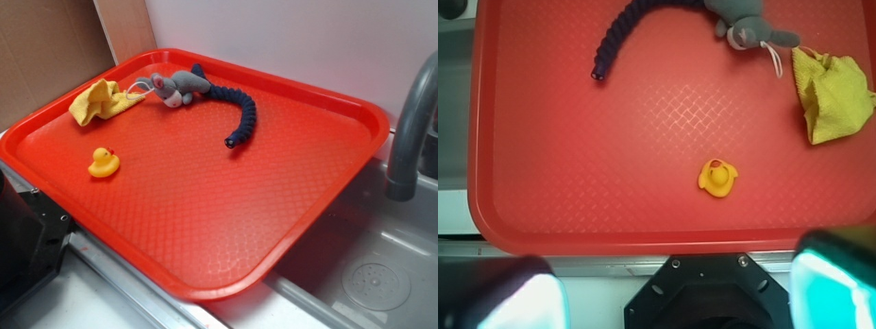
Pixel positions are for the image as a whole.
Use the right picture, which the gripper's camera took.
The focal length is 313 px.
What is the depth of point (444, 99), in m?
0.299
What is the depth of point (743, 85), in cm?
29.2
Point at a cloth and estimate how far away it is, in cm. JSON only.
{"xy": [832, 96], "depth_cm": 26.9}
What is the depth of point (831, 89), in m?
0.270
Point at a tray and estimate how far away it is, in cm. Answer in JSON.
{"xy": [585, 191], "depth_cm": 28.2}
